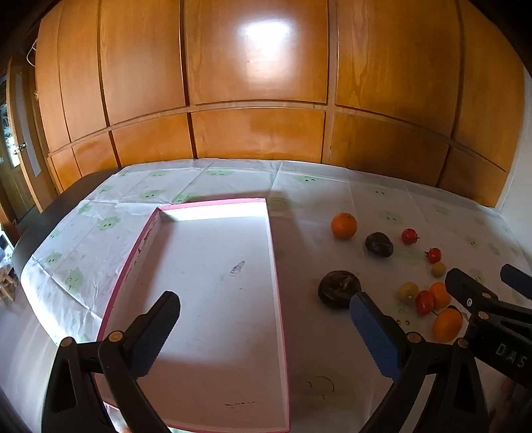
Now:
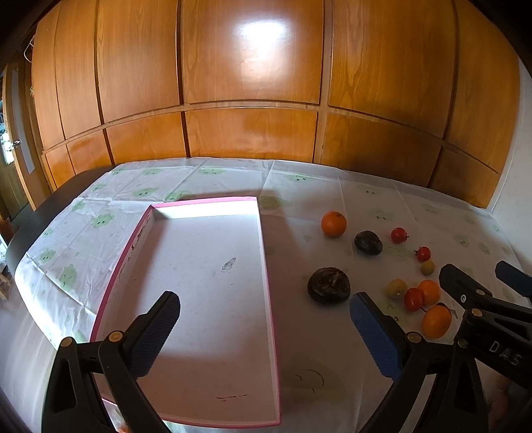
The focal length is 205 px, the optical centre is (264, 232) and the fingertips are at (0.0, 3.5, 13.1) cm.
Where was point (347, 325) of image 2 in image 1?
[350, 327]
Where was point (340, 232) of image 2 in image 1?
[350, 234]
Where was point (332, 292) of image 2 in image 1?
[343, 296]
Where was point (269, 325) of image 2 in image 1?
[279, 331]
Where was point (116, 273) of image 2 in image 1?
[122, 276]
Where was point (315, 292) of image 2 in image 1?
[325, 297]
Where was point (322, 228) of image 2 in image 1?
[332, 230]
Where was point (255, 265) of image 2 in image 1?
[264, 269]
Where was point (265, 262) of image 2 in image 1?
[274, 266]
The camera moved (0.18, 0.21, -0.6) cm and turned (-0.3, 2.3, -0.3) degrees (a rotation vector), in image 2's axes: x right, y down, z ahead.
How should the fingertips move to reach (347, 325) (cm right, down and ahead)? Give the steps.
In image 1: (350, 327)
Lens distortion: too large to triangulate
Depth ≈ 19.2 cm
Right of the camera ≈ 9.0 cm
Down from the camera ≈ 10.1 cm
From the fingertips = (right, down, depth) − fingertips = (9.0, 10.1, 19.2) − (0.0, 3.5, 13.1) = (9.0, 6.6, 6.1) cm
Would the fingertips close on that exact spot? no
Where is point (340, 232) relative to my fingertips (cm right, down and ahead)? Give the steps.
In image 1: (350, 234)
Lens distortion: small
With the camera's turn undone = (350, 234) rotated by (0.3, -2.3, 0.3) degrees = (340, 233)
Shift in y = 233 − 232 = 1 px, too small to triangulate
Depth ≈ 28.8 cm
Right of the camera ≈ 11.2 cm
Down from the camera ≈ 0.0 cm
From the fingertips = (right, down, depth) − fingertips = (11.2, 0.0, 28.8) − (0.0, 3.5, 13.1) = (11.2, -3.5, 15.7) cm
Would the fingertips close on that exact spot? no
